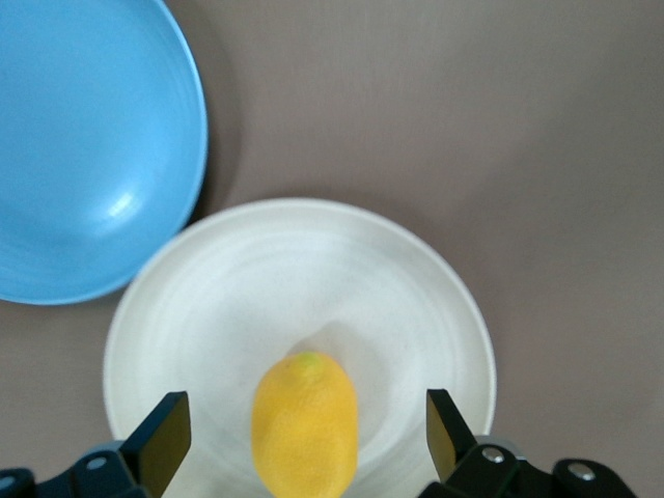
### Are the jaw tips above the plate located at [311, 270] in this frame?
No.

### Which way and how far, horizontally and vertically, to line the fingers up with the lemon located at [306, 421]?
0.3 cm left and 2.9 cm down to line up with the lemon located at [306, 421].

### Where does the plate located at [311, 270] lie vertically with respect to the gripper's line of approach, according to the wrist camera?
You need 3.9 cm up.

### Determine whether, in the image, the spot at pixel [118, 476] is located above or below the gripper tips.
The spot at pixel [118, 476] appears below the gripper tips in the image.

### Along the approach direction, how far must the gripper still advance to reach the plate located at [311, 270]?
Roughly 8.3 cm.

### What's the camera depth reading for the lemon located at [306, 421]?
About 19.9 cm from the camera.

